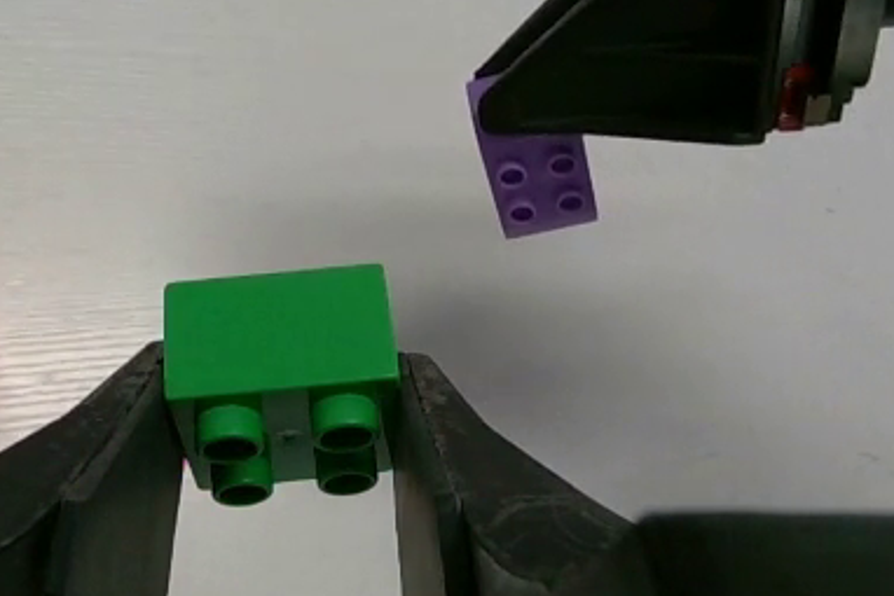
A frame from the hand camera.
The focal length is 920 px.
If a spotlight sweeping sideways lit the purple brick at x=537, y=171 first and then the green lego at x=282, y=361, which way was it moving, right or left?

left

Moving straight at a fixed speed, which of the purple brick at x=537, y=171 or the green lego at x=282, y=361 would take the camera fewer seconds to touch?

the green lego

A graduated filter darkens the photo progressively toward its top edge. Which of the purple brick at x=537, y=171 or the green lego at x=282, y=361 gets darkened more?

the purple brick

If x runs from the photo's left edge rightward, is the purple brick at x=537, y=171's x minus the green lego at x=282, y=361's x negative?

no

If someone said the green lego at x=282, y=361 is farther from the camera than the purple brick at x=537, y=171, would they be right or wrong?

wrong

